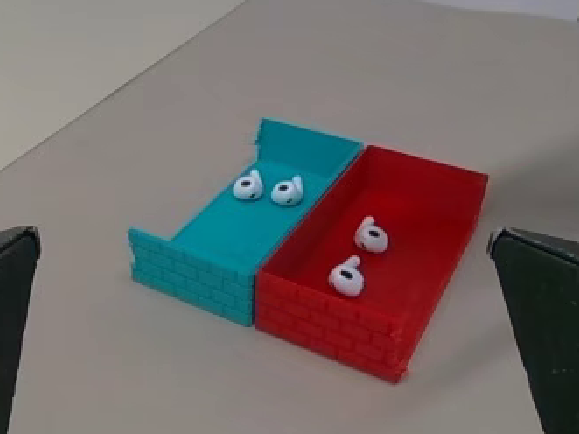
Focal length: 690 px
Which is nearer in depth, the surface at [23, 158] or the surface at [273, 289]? In the depth comparison of the surface at [23, 158] and the surface at [273, 289], the closer one is the surface at [273, 289].
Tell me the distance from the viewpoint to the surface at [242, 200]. Relative to the camera, the surface at [242, 200] sits at a depth of 40.3cm.
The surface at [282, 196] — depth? The estimated depth of the surface at [282, 196] from the camera is 39.6cm.
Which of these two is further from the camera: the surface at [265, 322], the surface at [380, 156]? From the camera's viewpoint, the farther of the surface at [265, 322] and the surface at [380, 156] is the surface at [380, 156].
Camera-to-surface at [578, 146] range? The camera is separated from the surface at [578, 146] by 47.1cm.
